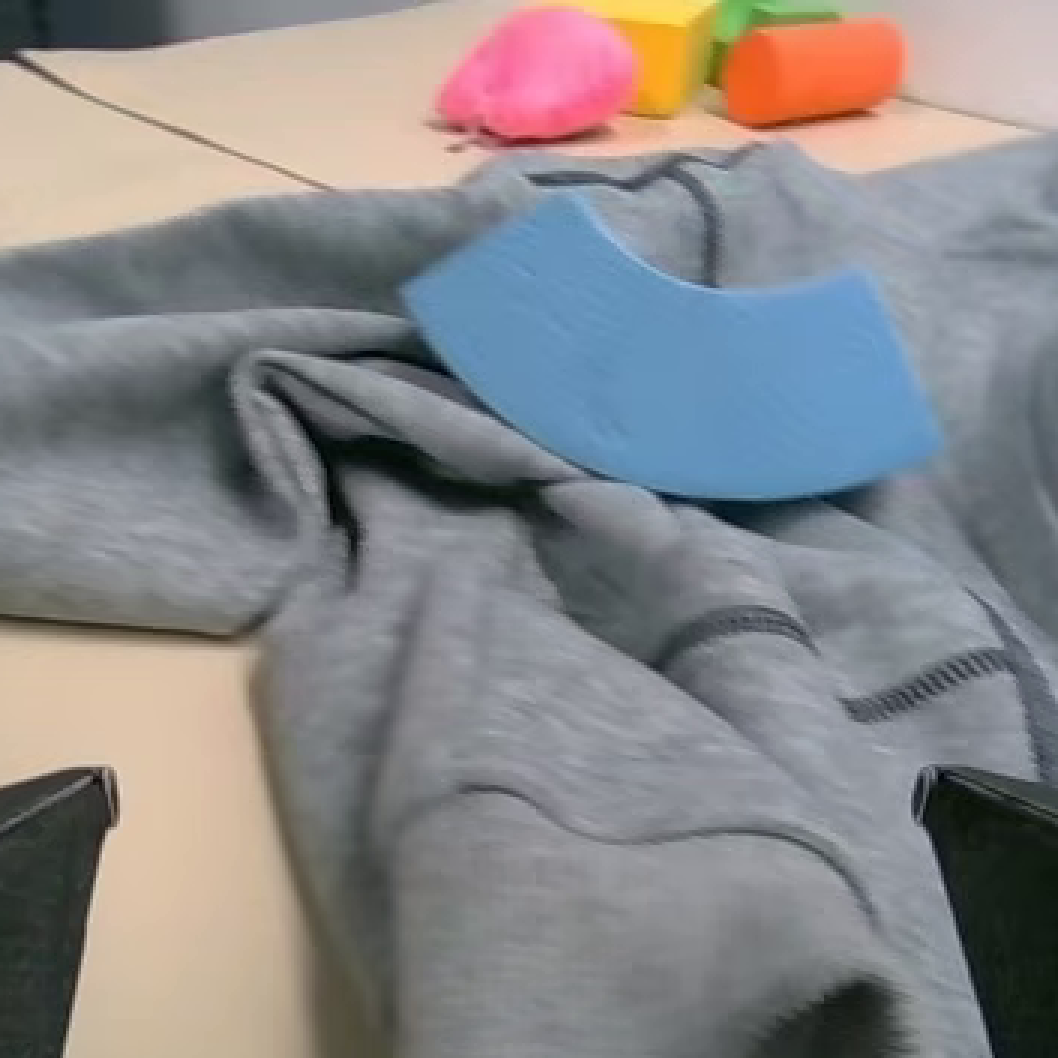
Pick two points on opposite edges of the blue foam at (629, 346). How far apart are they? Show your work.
True size ≈ 13.6 cm
Edge pixels: (406, 287), (939, 429)
Size in the image = sqrt((939 - 406)^2 + (429 - 287)^2) = 552 px
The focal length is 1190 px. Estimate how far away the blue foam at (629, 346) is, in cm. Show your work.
Distance = focal length * true size / size in the image = 1190 * 13.6 / 552 = 29.3 cm
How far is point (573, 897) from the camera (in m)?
0.149
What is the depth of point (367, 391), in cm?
28.5
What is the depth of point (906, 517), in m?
0.278
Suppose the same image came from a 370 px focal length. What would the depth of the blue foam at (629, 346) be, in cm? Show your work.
Distance = focal length * true size / size in the image = 370 * 13.6 / 552 = 9.1 cm
